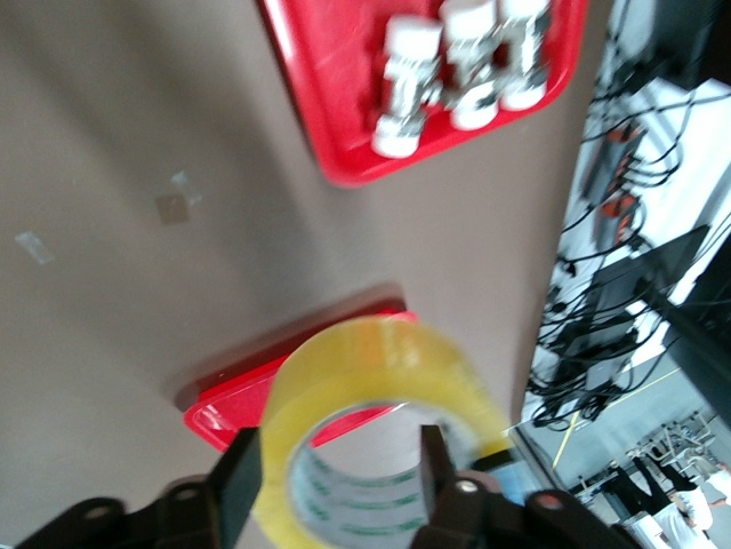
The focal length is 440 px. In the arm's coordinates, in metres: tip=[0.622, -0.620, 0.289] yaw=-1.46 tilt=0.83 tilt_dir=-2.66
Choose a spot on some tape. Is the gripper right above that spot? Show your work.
Tape: at (363, 363)
Spot straight below the gripper: (329, 414)
Offset right in the picture ≈ 0.019 m
Offset up in the picture ≈ 0.013 m
Picture right, in the arm's axes = (cos(yaw), sin(yaw)) = (cos(-1.46), sin(-1.46)) = (0.111, -0.994)
Picture up, in the arm's axes = (-sin(yaw), cos(yaw)) = (0.994, 0.111)
Move = offset right × picture right + offset up × picture up = 0.019 × (0.111, -0.994) + 0.013 × (0.994, 0.111) = (0.015, -0.017) m
New position = tip + move = (0.622, -0.620) + (0.015, -0.017) = (0.637, -0.637) m
Length of the move = √(0.015² + (-0.017)²) = 0.023 m
Lined up (within 0.02 m)? 0.023 ≥ 0.02, so no
